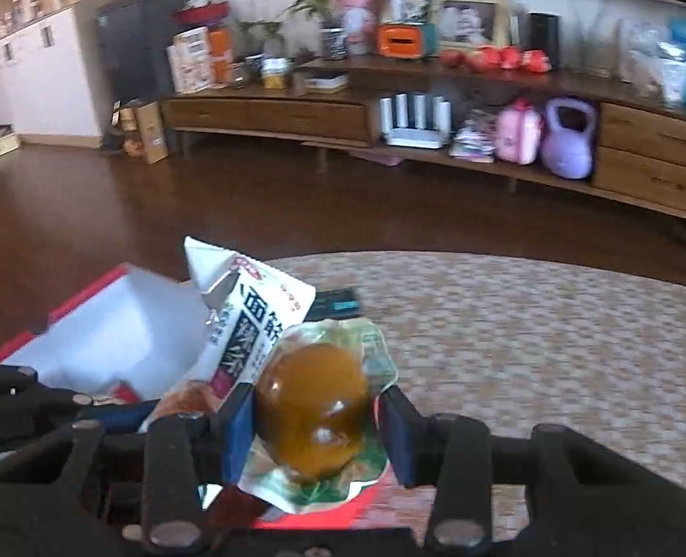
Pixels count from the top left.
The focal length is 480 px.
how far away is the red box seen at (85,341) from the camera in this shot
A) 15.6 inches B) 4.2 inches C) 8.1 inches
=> A
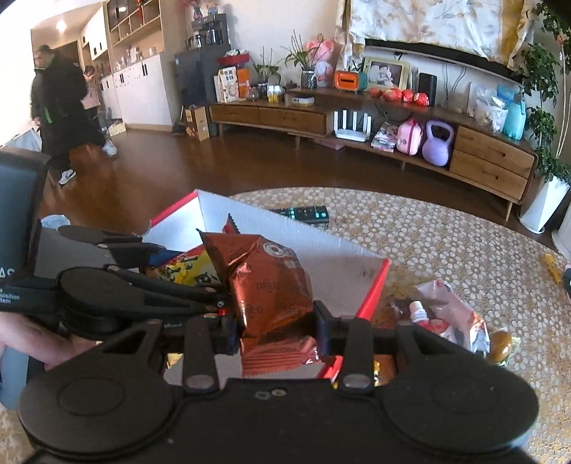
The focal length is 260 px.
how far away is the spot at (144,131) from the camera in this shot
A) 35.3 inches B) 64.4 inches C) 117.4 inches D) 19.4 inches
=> C
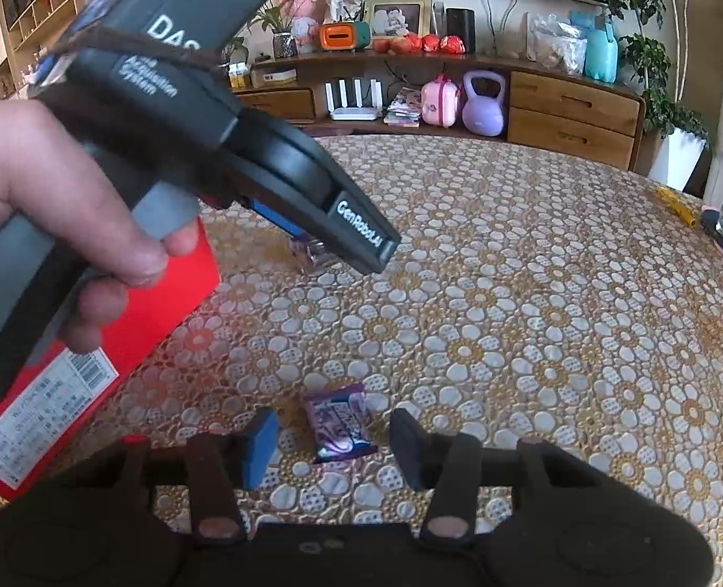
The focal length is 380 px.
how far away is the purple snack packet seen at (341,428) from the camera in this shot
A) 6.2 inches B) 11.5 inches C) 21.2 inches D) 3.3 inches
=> A
